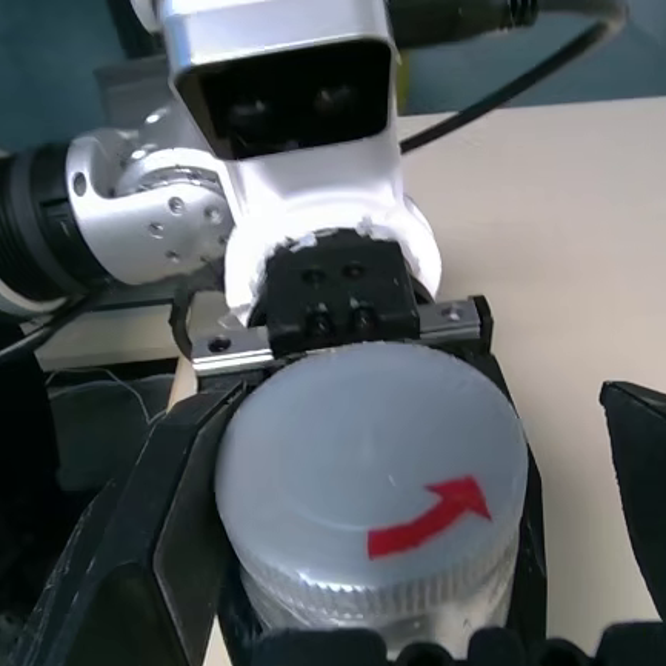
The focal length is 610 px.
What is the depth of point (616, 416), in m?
0.117
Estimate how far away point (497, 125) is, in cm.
62.0
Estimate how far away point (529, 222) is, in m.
0.480
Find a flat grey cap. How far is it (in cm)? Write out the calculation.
Position in the image: (371, 460)
Edges: (217, 474), (522, 514)
Apparent span = √((522 − 217)² + (514 − 474)²) = 308 px
Physical span ≈ 5.1 cm
Distance = focal length × physical span ÷ apparent span = 610 × 5.1 ÷ 308 = 10.1 cm
